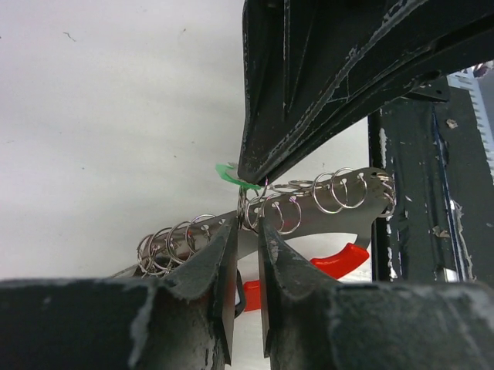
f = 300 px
jaw tip to the red handle at (336, 265) distance (cm): 7.4
